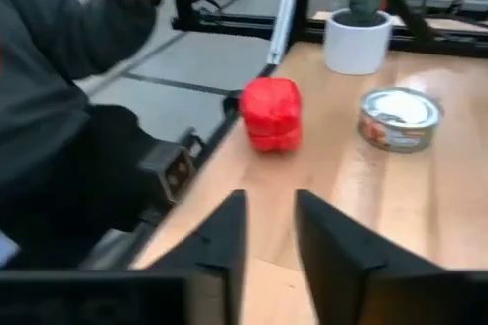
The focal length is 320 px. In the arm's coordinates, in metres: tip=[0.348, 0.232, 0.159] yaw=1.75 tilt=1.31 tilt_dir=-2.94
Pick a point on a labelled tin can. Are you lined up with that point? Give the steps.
Labelled tin can: at (401, 115)
Spot straight below the gripper: below the picture
Error right in the picture ≈ 0.158 m
Error up in the picture ≈ 0.228 m
Picture right, in the arm's axes = (cos(yaw), sin(yaw)) = (cos(1.75), sin(1.75)) = (-0.178, 0.984)
Picture up, in the arm's axes = (-sin(yaw), cos(yaw)) = (-0.984, -0.178)
Move = error right × picture right + error up × picture up = 0.158 × (-0.178, 0.984) + 0.228 × (-0.984, -0.178) = (-0.252, 0.115) m
New position = tip + move = (0.348, 0.232) + (-0.252, 0.115) = (0.096, 0.347) m
Length of the move = √((-0.252)² + 0.115²) = 0.277 m
Lined up (within 0.02 m)? 0.277 ≥ 0.02, so no
